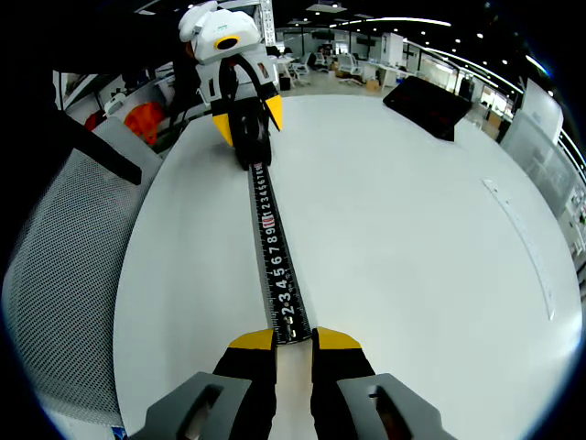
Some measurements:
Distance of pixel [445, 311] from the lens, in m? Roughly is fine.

The camera is 0.12 meters from pixel [445, 311].

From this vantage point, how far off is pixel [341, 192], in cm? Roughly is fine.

Around 20 centimeters.

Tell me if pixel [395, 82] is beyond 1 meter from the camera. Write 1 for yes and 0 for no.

1

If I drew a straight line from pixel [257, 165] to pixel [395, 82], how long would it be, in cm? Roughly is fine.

The distance is about 473 centimeters.

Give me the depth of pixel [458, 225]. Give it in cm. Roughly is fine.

It's 17 centimeters away.

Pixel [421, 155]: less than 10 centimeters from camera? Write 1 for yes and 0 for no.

0

